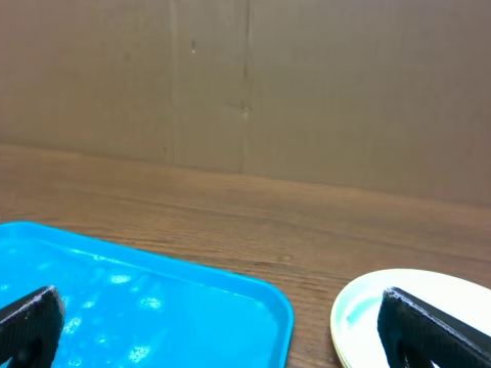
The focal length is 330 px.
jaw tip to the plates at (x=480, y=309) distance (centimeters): 34.1
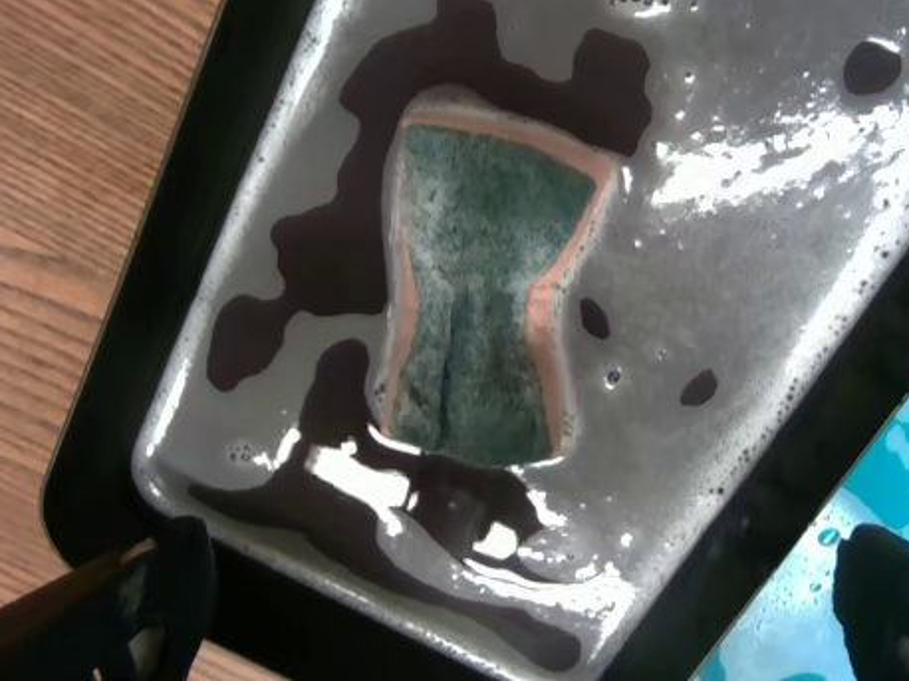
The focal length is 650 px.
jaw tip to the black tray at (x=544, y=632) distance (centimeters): 14.3
